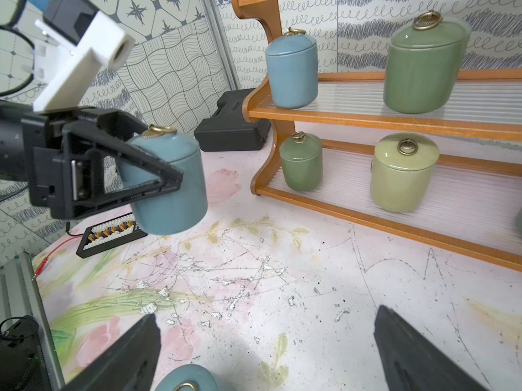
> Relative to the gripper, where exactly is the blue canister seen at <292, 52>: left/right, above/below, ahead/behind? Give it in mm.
right 33; up 114; forward 284
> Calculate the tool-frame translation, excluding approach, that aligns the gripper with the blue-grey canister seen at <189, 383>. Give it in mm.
left 69; down 142
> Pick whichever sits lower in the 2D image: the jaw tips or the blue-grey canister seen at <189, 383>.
the blue-grey canister seen at <189, 383>
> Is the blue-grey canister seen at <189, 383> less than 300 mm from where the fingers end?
yes
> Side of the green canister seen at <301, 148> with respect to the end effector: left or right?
right
